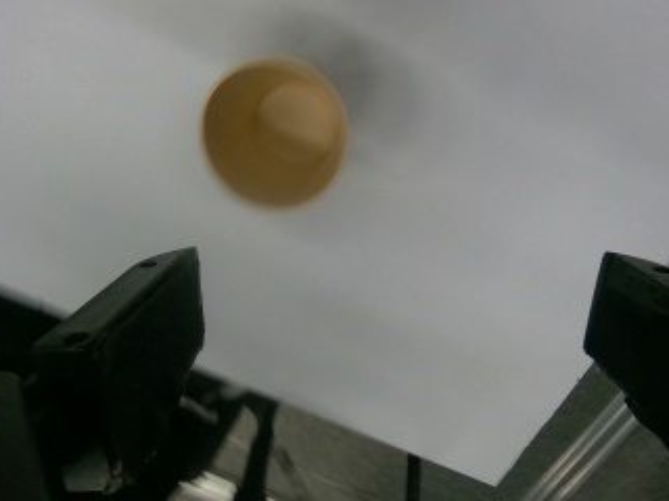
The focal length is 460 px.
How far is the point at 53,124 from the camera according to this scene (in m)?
0.308

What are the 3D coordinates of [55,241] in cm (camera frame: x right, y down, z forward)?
(-20.4, -0.7, 33.8)

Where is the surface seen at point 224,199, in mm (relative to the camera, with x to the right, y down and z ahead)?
(-76, -36, 318)

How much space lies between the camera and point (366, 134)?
0.295 metres

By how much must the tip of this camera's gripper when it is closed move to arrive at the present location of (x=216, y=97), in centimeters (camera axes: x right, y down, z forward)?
(-6.9, -8.1, 10.9)

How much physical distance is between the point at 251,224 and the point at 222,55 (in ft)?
0.364

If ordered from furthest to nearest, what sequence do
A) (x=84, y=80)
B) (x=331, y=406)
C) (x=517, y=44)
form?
(x=331, y=406)
(x=84, y=80)
(x=517, y=44)

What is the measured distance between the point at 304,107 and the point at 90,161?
15.3 centimetres

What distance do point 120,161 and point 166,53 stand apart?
0.080 m

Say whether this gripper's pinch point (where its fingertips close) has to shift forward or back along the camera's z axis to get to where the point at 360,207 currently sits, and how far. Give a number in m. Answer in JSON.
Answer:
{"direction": "forward", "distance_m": 0.201}

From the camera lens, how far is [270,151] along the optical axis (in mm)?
299

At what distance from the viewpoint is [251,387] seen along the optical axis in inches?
14.60

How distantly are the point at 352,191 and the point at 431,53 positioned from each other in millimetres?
99

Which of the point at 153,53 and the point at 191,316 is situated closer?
the point at 191,316

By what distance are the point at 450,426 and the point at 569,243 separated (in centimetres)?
17.6

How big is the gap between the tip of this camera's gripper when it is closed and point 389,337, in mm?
243

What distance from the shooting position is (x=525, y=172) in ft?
0.971

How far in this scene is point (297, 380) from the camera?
1.201ft

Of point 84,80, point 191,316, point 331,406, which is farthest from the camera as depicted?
point 331,406

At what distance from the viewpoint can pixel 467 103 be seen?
0.932ft

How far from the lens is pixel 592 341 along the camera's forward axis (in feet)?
0.294

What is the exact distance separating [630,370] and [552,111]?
24.5 cm

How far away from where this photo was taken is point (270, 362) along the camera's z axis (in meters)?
0.361

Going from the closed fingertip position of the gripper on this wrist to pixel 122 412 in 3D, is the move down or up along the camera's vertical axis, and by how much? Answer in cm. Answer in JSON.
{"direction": "down", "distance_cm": 1.7}

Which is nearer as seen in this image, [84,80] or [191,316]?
[191,316]

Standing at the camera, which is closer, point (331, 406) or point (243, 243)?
point (243, 243)

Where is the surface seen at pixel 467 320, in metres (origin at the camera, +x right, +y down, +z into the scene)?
(0.099, 0.052, 0.337)
